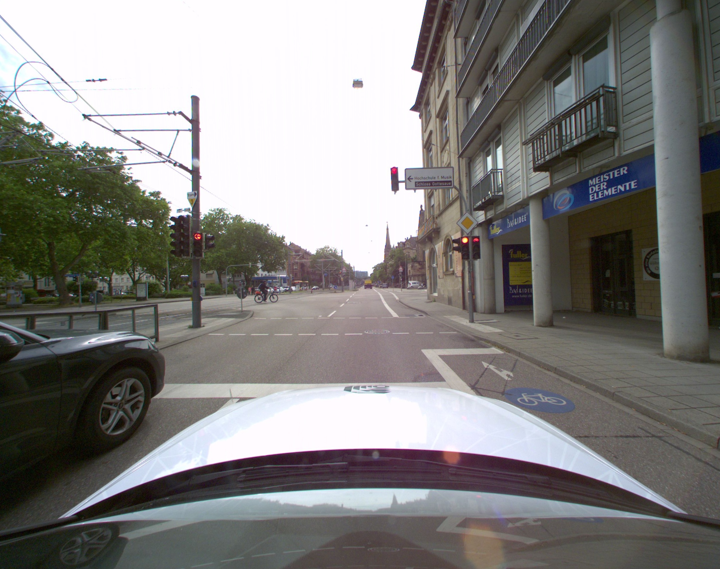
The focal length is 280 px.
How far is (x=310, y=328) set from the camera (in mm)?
9152

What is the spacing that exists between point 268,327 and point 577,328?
932cm

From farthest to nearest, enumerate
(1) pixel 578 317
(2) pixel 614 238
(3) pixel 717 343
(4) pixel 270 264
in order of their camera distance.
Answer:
1. (4) pixel 270 264
2. (2) pixel 614 238
3. (1) pixel 578 317
4. (3) pixel 717 343

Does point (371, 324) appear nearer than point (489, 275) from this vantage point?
Yes

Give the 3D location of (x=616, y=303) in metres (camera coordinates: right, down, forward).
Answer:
(9.60, 0.70, 10.35)

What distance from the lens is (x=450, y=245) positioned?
16522 mm

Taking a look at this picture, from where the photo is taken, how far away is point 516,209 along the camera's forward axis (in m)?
10.7

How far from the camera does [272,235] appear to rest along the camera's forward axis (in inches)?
2863

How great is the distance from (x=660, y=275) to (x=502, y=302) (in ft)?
24.4

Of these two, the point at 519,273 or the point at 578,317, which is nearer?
the point at 578,317

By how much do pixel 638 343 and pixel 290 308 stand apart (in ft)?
51.7

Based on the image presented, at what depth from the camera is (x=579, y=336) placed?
6.58m

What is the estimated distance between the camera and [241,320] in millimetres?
11534

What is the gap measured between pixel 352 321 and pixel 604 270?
10.3 m

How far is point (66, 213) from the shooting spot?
1040 inches

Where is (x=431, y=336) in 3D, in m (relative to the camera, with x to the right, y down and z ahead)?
(1.92, 1.39, 7.54)

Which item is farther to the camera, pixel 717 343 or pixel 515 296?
pixel 515 296

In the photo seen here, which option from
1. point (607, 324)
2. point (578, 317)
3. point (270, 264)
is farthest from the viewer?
point (270, 264)

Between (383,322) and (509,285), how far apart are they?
6070 mm

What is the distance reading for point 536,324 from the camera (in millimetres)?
8420

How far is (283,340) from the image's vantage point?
7360mm

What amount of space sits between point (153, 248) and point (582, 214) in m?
45.2

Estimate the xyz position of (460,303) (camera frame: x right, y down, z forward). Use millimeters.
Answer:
(5097, 942, 14098)
